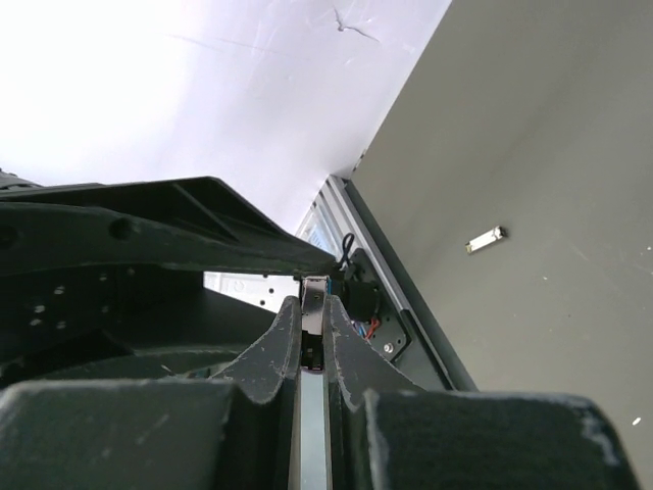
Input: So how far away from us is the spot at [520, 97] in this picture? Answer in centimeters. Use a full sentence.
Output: Looking through the camera, the spot at [520, 97] is about 46.6 centimeters away.
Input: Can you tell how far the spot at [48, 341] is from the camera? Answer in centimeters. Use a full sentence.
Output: The range from the camera to the spot at [48, 341] is 15.0 centimeters.
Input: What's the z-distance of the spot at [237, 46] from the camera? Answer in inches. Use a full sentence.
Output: The distance from the camera to the spot at [237, 46] is 24.5 inches.
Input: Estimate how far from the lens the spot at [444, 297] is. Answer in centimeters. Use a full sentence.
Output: The spot at [444, 297] sits 51.9 centimeters from the camera.
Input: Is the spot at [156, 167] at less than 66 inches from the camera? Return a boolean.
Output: True
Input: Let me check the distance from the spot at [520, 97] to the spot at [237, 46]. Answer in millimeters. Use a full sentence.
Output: The 3D distance between the spot at [520, 97] and the spot at [237, 46] comes to 424 millimeters.
